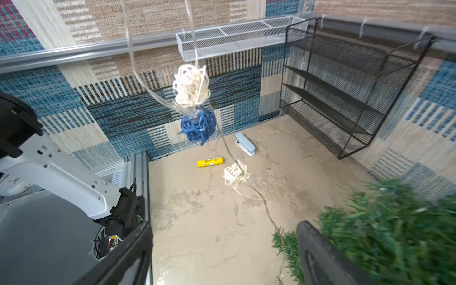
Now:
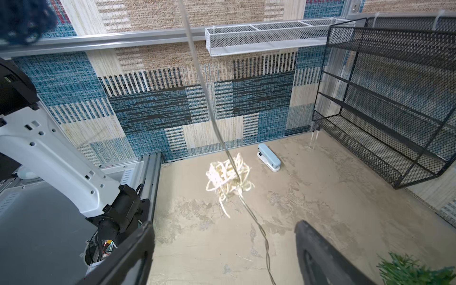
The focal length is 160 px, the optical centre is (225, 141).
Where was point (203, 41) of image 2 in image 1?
[175, 45]
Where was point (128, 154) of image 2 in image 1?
[113, 157]
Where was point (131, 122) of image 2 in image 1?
[112, 127]
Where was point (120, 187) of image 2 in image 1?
[120, 190]
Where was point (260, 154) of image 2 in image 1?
[238, 142]
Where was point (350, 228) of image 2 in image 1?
[309, 193]
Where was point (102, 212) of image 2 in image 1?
[110, 213]
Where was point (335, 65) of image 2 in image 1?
[296, 56]
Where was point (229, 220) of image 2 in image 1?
[216, 202]
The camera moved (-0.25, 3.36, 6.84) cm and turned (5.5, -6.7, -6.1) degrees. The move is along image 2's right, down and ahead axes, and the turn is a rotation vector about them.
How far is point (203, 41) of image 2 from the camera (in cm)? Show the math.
In image 1: (175, 45)
Lens distortion: small, but non-square pixels can throw off triangulation
Depth by eye ≈ 50.0 cm
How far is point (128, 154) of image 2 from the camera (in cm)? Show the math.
In image 1: (113, 157)
Lens distortion: small
With the camera's turn undone = (113, 157) rotated by (-5.5, 6.7, 6.1) degrees = (136, 161)
Shift in x = 136 - 128 = 8 px, too small to triangulate
Depth by eye ≈ 65.0 cm
